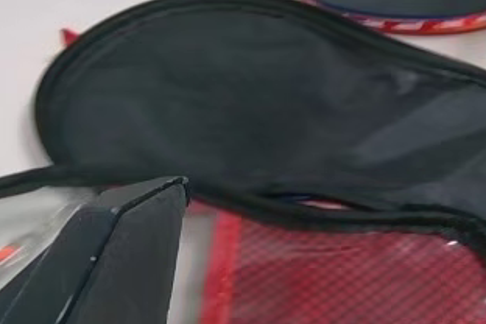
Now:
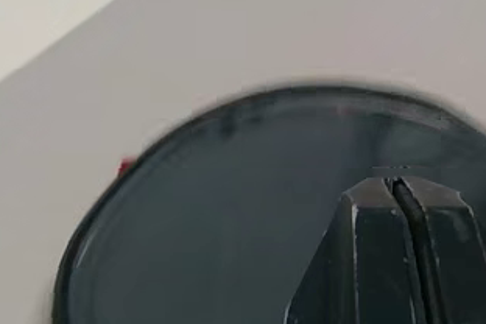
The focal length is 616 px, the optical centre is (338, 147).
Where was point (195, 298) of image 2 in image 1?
[130, 98]
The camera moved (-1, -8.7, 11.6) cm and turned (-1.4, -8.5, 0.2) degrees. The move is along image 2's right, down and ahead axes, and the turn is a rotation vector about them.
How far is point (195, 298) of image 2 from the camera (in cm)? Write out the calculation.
Same point in image 1: (130, 98)
Lens distortion: small
Corrected for the turn = (130, 98) rotated by (1.4, 8.5, -0.2) degrees = (227, 85)
Shift in y = 85 - 298 = -213 px
Pixels from centre = 85 - 147 = -62 px
Depth = (focal length * move down - pixels from centre * move ahead) / shift = (616 * (-8.7) - (-62) * 11.6) / (-213) = (-5359.2 - (-719.2)) / (-213) = -4640 / (-213) = 21.8 cm
